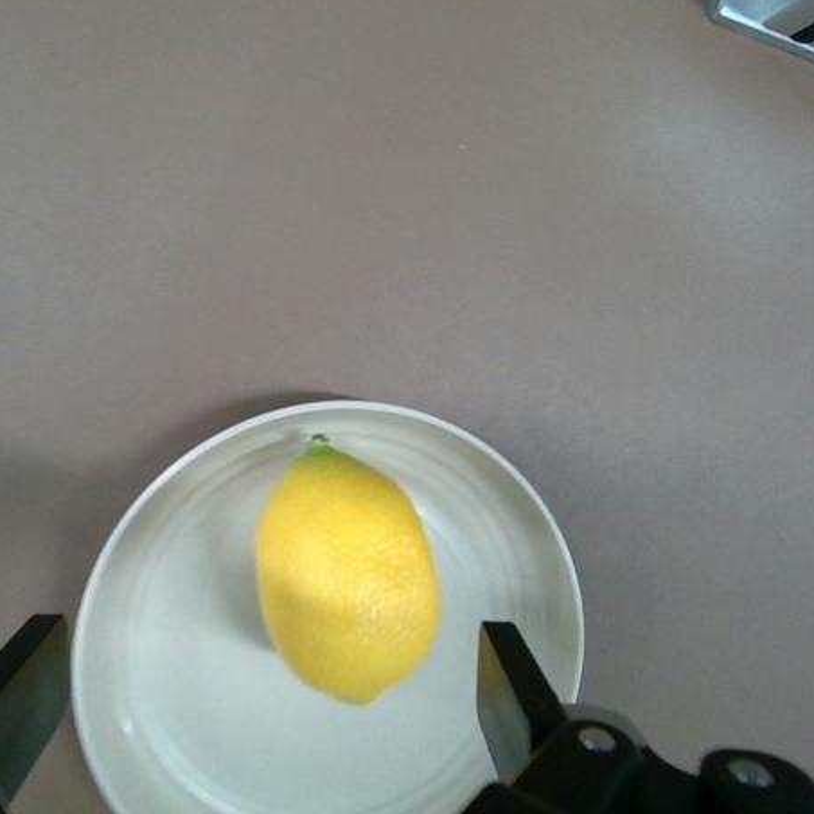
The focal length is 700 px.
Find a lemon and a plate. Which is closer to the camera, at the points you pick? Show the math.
Lemon: at (345, 575), depth ≈ 21.9 cm
Plate: at (194, 719), depth ≈ 27.1 cm
Depths: 21.9 < 27.1
Closer to the camera: lemon
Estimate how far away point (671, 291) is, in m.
0.306
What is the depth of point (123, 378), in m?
0.270
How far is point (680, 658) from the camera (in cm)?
31.5
